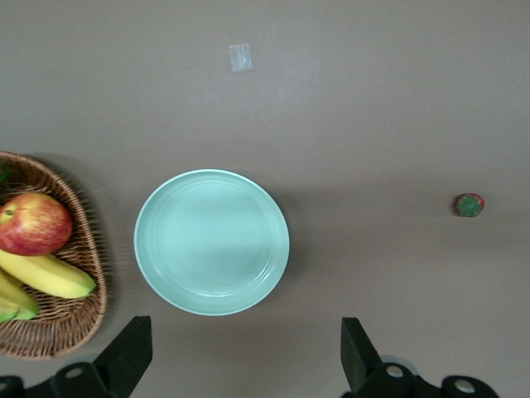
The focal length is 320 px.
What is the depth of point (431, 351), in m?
0.473
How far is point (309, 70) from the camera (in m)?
0.393
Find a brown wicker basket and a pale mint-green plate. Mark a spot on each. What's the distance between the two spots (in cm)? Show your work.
Brown wicker basket: at (65, 323), depth: about 44.4 cm
Pale mint-green plate: at (212, 234), depth: about 43.0 cm
Gap across the image: about 24.5 cm
Depth gap = 44.4 - 43.0 = 1.4 cm
Straight-line distance = sqrt(gap across the image^2 + depth gap^2) = sqrt(24.5^2 + 1.4^2) = 24.5 cm
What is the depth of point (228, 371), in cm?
47.7
